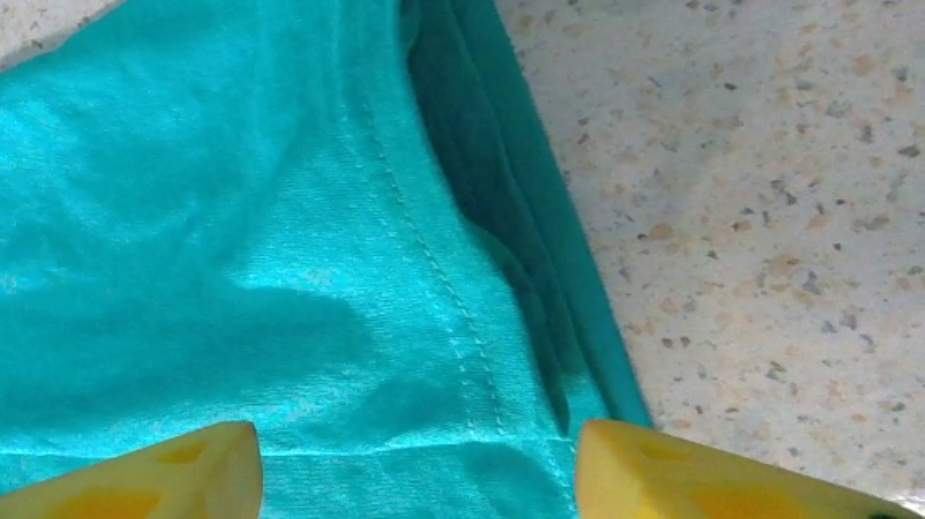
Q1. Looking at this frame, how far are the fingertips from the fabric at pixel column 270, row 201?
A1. 7.2 cm

